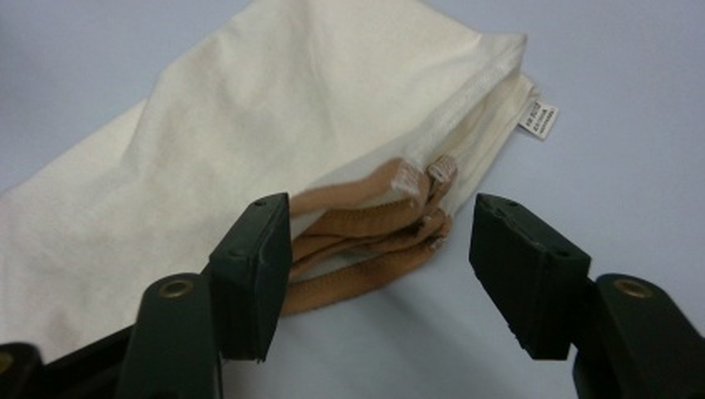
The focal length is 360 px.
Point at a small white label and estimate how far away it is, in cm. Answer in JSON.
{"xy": [537, 118], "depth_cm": 17.0}
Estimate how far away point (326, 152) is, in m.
0.162
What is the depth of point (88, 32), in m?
0.188
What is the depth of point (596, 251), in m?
0.147
